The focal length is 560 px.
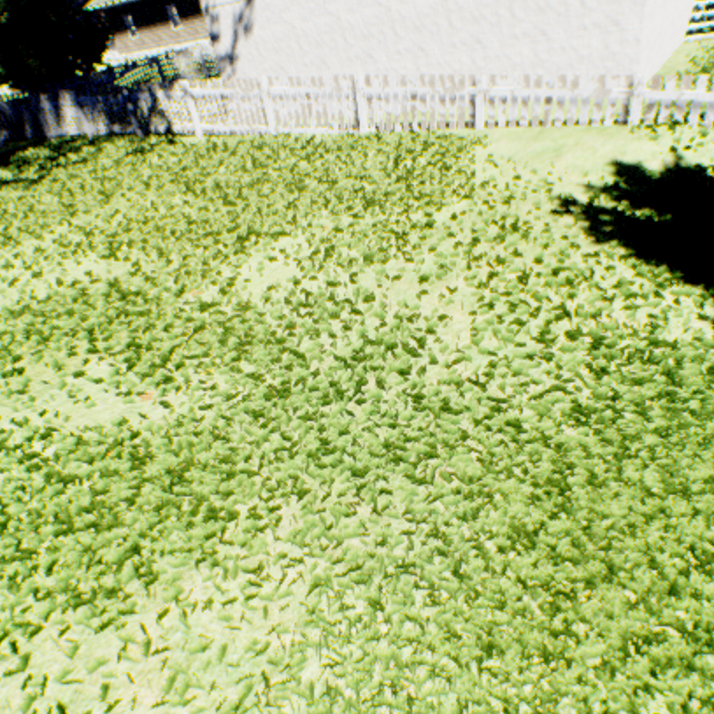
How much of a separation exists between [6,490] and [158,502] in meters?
1.34

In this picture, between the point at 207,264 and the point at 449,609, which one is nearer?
the point at 449,609

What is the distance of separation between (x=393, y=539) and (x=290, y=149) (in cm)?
971

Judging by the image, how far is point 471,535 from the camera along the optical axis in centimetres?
347

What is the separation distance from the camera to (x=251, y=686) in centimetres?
281

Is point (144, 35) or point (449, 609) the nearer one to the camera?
point (449, 609)

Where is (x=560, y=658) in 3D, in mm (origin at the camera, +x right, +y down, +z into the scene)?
(1066, 1584, 2809)

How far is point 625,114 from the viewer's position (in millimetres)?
9178

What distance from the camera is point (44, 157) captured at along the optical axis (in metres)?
16.5

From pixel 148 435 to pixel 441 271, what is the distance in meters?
3.38

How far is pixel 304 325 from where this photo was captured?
5606mm

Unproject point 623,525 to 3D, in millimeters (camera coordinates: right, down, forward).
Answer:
(1680, 1069, 3451)

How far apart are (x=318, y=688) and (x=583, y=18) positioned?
11.9 meters

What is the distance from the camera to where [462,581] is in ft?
10.6

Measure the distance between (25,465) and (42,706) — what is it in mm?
2047

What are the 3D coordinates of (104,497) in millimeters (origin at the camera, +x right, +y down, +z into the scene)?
(-1839, 1034, 4019)

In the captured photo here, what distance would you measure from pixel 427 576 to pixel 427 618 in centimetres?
25

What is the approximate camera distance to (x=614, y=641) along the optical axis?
2832mm

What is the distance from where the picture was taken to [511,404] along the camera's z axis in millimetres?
4367

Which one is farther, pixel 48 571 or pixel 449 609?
pixel 48 571

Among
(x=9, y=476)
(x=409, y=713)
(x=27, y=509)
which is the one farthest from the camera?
(x=9, y=476)

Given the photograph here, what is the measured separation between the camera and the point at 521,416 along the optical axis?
13.8ft

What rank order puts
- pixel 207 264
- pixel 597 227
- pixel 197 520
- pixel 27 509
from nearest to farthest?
pixel 197 520 < pixel 27 509 < pixel 597 227 < pixel 207 264
